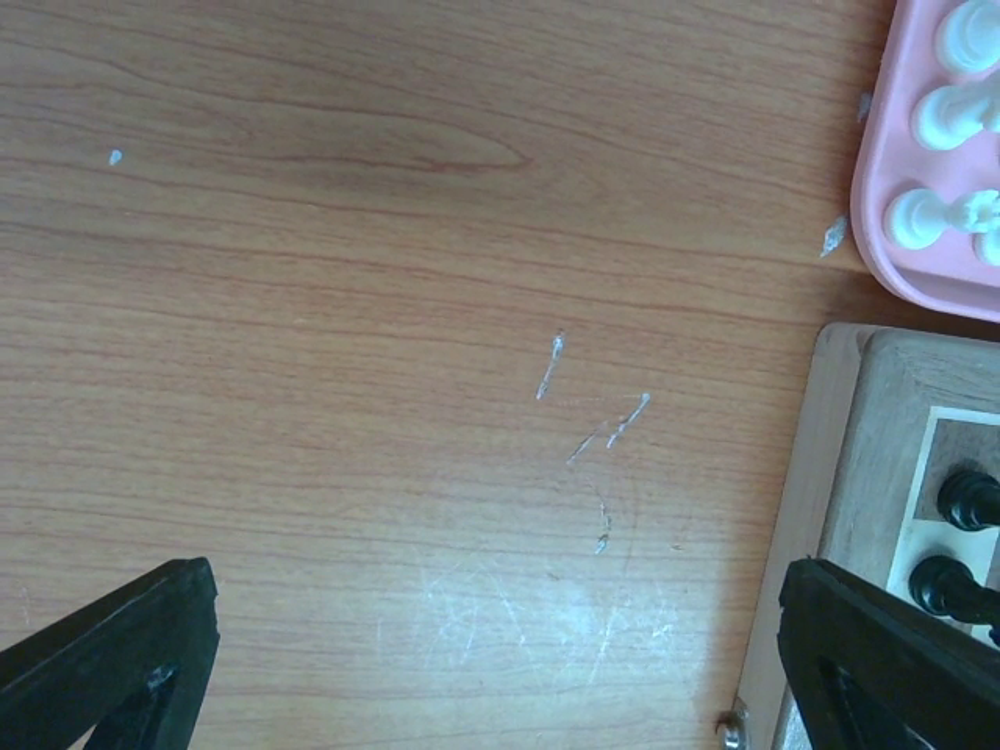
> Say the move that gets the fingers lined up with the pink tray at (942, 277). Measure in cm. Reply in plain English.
Slide 13.8 cm right and 2.1 cm up.
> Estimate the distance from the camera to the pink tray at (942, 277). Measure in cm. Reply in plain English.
Its depth is about 18.8 cm.
